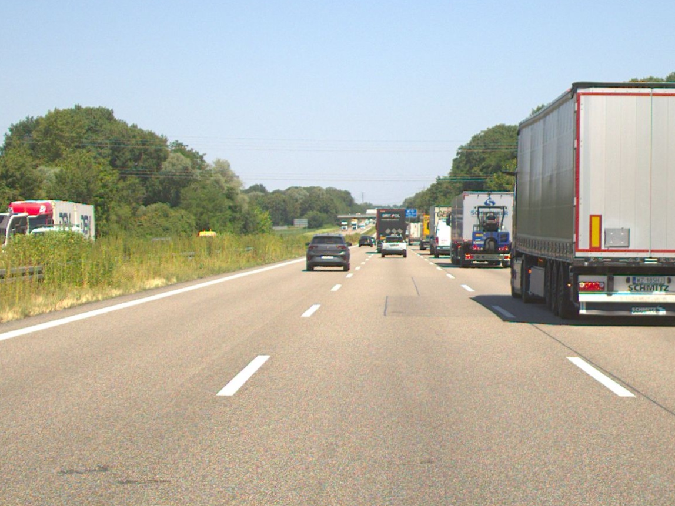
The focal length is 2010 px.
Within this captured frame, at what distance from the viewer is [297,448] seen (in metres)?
14.2

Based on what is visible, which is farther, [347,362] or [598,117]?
[598,117]

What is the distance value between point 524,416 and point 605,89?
15932 millimetres

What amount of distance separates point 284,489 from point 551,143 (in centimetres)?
2057

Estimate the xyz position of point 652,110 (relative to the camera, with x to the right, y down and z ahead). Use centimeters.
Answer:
(499, -225, 3182)

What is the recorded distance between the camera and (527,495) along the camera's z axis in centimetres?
1162

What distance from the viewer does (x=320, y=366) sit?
73.6 feet

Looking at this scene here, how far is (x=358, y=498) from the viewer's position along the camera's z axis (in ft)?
38.0

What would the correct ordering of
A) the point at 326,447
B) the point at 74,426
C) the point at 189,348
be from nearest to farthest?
the point at 326,447 → the point at 74,426 → the point at 189,348

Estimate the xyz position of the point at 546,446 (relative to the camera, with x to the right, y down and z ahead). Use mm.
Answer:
(1494, 1377, 14373)

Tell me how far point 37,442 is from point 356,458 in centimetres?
242

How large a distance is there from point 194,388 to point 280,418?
2995 mm

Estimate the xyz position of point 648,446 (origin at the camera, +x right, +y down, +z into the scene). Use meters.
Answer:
(2.23, 1.38, 14.40)

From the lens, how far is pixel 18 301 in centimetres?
3586

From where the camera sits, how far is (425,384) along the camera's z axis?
2010 cm

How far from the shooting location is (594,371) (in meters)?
21.8

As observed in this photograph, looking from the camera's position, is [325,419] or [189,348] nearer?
[325,419]

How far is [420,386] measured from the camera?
19.6 meters

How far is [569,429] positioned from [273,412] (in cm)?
270

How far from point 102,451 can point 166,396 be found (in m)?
4.46

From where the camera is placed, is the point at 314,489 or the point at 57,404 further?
the point at 57,404

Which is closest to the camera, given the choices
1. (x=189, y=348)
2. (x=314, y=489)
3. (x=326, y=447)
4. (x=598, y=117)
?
(x=314, y=489)

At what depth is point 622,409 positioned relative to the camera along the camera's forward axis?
1742 centimetres
